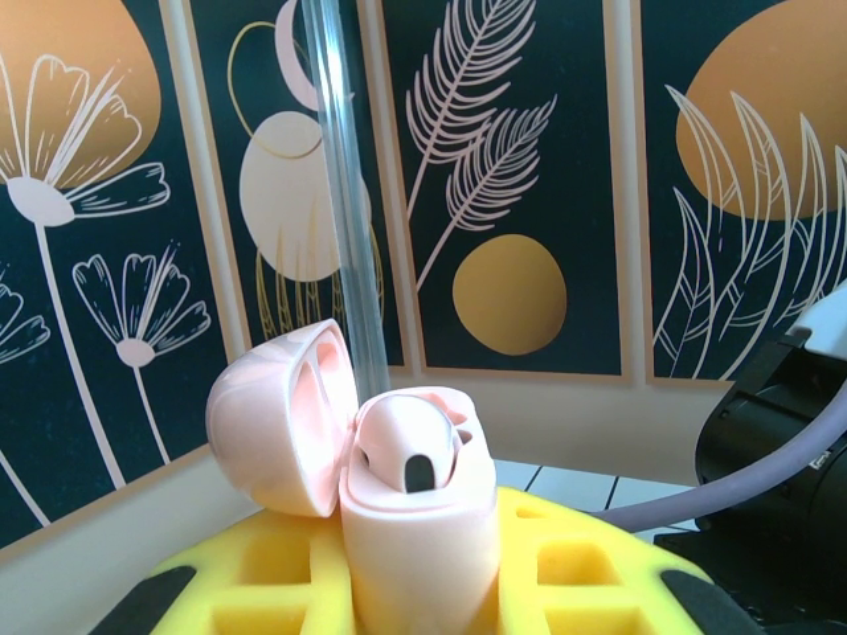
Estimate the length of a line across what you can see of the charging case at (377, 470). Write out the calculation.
Real span: about 4.7 cm
Endpoints: (262, 344), (492, 595)
Apparent span = sqrt((492 - 262)^2 + (595 - 344)^2) = 340 px
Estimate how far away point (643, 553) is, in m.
0.067
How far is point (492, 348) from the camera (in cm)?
80.5
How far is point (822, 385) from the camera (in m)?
0.188
